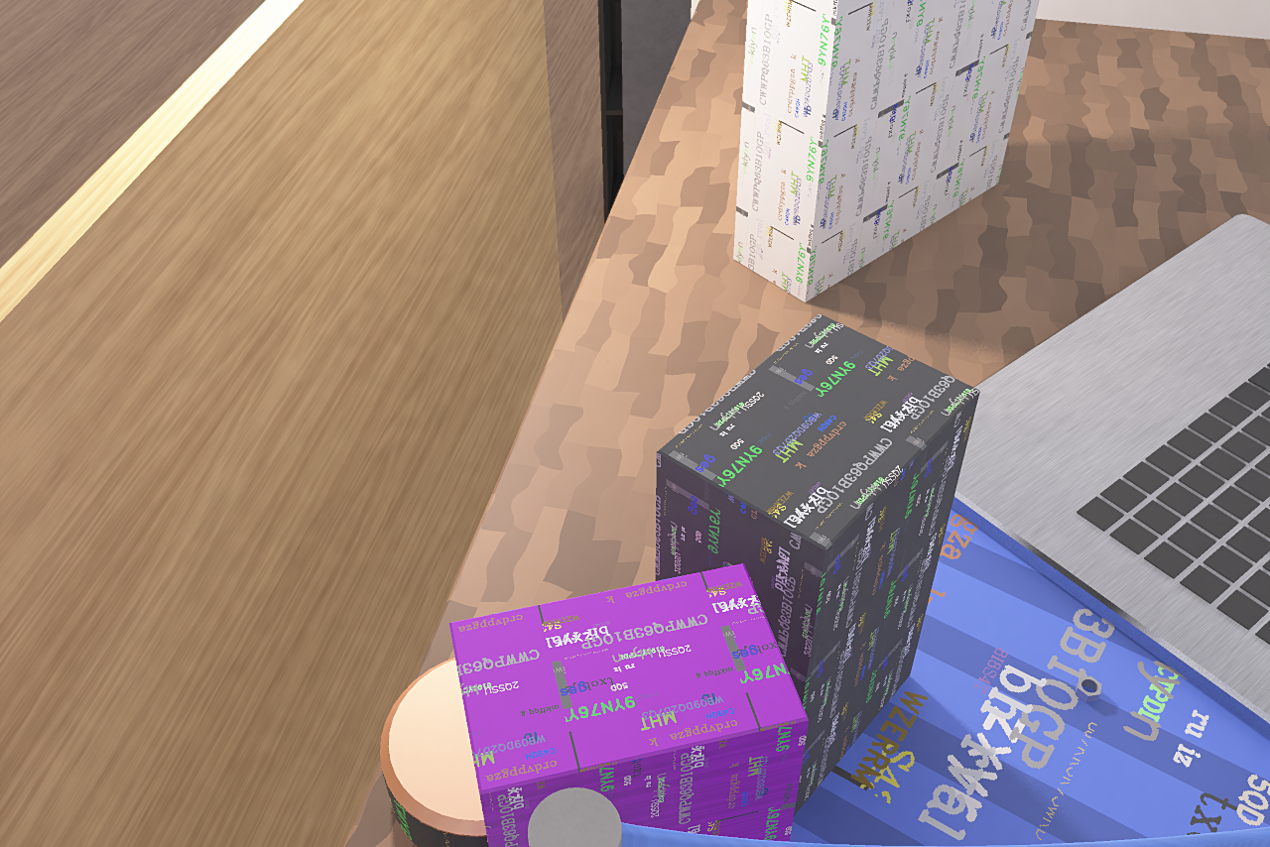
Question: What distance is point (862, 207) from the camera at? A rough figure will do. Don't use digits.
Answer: seventy-four centimetres

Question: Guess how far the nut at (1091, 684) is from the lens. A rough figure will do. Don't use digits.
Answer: fifty-five centimetres

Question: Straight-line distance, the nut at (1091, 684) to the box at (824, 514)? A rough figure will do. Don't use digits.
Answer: twenty-two centimetres

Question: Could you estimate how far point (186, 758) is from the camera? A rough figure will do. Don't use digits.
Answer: sixty-seven centimetres

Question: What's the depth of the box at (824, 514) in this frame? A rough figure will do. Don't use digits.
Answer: thirty-nine centimetres

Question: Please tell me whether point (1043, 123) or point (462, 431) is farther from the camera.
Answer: point (462, 431)

